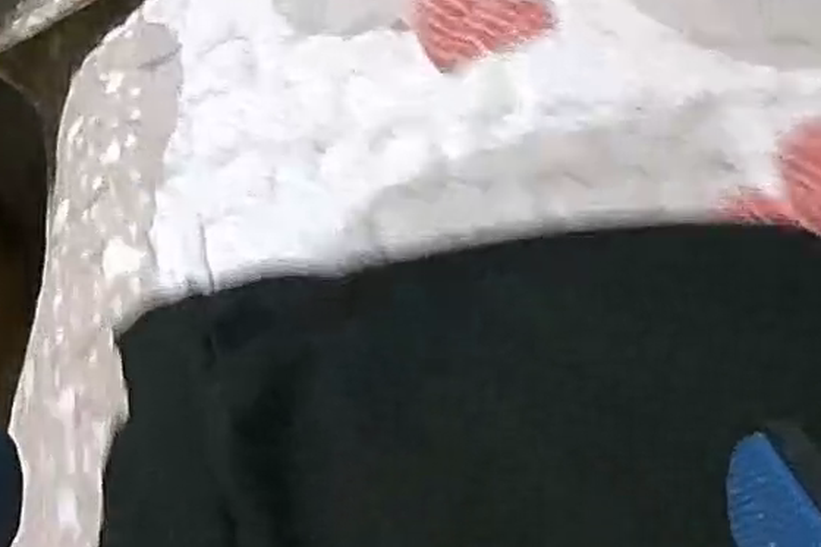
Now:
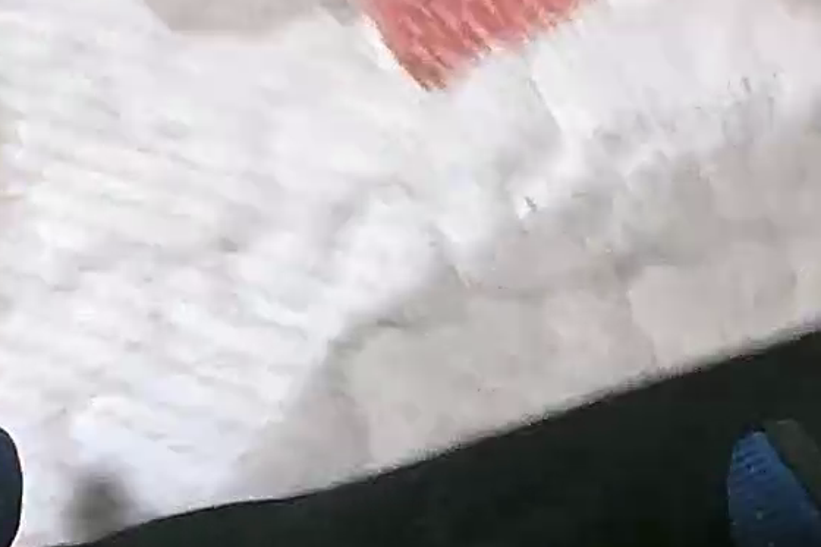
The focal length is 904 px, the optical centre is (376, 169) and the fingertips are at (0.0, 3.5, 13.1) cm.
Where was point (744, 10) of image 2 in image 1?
[654, 47]
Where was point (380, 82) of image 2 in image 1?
[417, 68]
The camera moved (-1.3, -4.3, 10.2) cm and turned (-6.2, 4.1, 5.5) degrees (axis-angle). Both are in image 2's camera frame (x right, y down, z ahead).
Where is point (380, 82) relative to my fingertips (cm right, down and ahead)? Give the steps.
In image 1: (417, 68)
Lens distortion: small
With the camera's turn undone = (417, 68) rotated by (6.2, -4.1, -5.5) degrees = (338, -33)
Parallax in y = -33 - 82 = -115 px
Pixels from centre = -33 - 169 = -202 px
Depth = (focal length * move down - pixels from centre * move ahead) / parallax = (904 * (-4.3) - (-202) * 10.2) / (-115) = (-3887.2 - (-2060.4)) / (-115) = -1826.8 / (-115) = 15.9 cm
Right of the camera = (x - centre x) * depth / focal length = (380 - 376) * 15.9 / 904 = 0.1 cm
Down from the camera = (y - centre y) * depth / focal length = (82 - 169) * 15.9 / 904 = -1.5 cm
From the fingertips = (right, down, depth) - fingertips = (0.1, -1.5, 15.9) - (0.0, 3.5, 13.1) = (0.1, -5.0, 2.8) cm
Between the fingers? no
